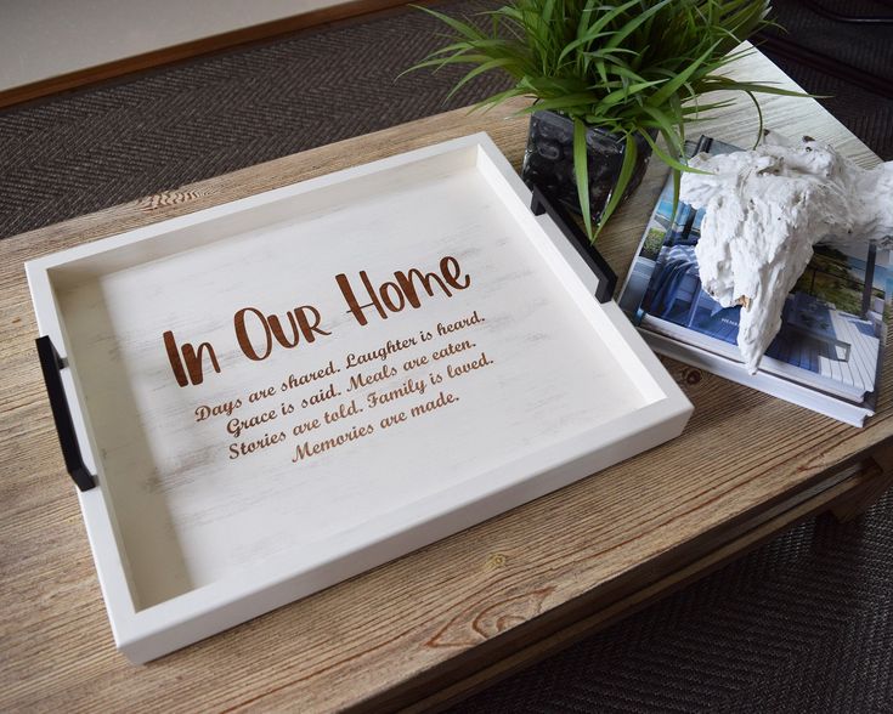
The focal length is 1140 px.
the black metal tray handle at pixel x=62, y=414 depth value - 90.6cm
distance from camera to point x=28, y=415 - 97.8cm
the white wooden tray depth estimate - 97.1cm
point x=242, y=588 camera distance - 84.9cm
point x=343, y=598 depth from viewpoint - 89.2cm
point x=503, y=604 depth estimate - 89.2cm
